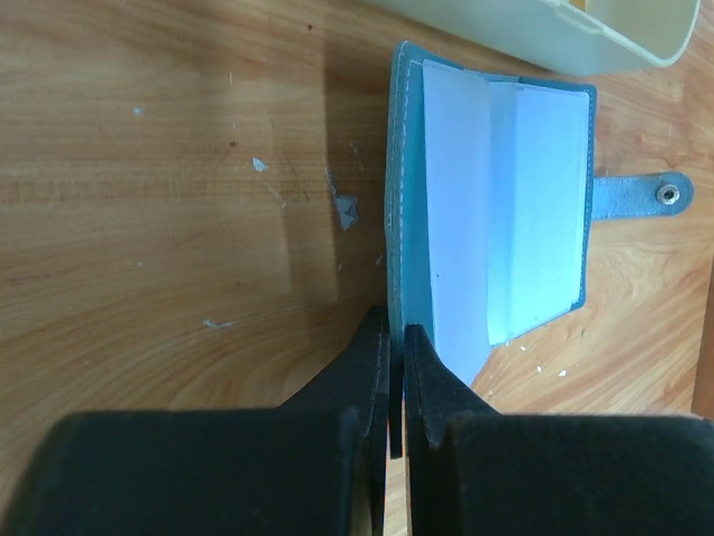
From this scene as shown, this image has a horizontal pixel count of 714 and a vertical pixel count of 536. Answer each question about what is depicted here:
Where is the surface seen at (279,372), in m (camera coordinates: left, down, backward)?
(0.021, 0.028, -0.133)

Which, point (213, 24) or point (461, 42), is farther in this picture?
point (461, 42)

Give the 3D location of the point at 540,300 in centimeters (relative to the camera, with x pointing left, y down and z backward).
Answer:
(-7.5, 1.3, -19.0)

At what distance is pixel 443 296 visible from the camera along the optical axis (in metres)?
0.131

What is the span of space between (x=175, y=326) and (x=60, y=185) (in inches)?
1.45

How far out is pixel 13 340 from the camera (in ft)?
0.313

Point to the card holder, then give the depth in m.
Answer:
(502, 212), 0.163 m

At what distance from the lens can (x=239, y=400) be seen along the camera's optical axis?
0.416ft

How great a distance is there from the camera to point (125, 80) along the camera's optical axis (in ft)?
0.329

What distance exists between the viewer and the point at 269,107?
12.0 cm

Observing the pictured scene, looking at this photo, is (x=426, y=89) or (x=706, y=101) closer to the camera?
(x=426, y=89)

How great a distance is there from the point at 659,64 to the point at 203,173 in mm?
157

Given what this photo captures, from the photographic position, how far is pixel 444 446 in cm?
4.1

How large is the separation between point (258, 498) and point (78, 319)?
0.280 feet

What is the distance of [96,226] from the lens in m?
0.101

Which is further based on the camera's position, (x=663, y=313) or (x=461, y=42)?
(x=663, y=313)

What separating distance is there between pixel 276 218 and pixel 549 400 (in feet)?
0.593

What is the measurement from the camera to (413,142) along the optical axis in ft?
0.364
